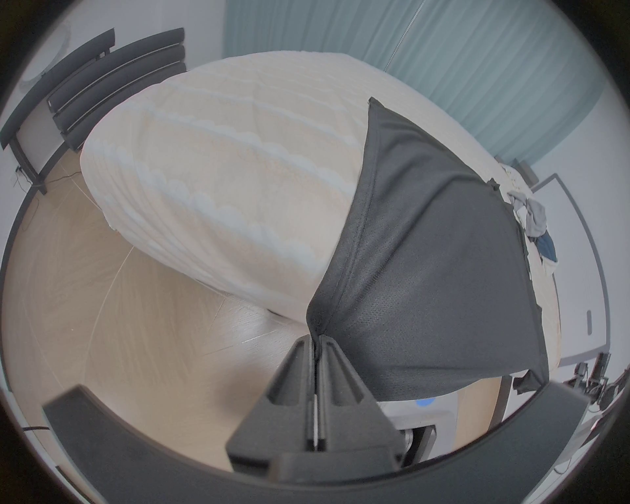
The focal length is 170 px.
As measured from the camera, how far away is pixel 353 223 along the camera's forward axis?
13.5 cm

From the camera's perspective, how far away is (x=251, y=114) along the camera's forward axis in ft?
0.51

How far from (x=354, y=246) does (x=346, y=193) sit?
0.05 metres

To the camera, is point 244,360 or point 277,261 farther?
point 244,360

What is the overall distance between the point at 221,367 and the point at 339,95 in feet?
2.31

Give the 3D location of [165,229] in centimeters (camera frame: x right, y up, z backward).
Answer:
(-14.5, 2.2, -13.4)

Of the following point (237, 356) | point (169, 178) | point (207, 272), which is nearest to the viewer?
point (169, 178)

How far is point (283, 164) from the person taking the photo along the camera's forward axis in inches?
5.43

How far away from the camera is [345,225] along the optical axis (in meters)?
0.14

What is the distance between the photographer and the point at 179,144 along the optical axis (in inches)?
4.68

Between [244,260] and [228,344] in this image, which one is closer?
[244,260]

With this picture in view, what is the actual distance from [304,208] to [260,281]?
0.08m

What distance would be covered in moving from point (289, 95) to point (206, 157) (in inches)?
6.96

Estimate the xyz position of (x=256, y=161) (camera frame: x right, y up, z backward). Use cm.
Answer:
(-4.9, 7.7, -13.2)

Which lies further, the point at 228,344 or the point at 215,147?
the point at 228,344

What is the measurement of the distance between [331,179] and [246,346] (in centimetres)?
49.3

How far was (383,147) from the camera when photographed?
17.5 cm

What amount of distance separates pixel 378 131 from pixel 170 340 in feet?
2.22

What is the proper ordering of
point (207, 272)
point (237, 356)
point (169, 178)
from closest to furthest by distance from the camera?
point (169, 178) → point (207, 272) → point (237, 356)

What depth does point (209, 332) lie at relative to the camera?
42.0 centimetres

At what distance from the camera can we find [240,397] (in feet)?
1.26

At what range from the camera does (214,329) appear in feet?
1.40

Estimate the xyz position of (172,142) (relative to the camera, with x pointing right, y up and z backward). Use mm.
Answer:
(-138, 107, -117)
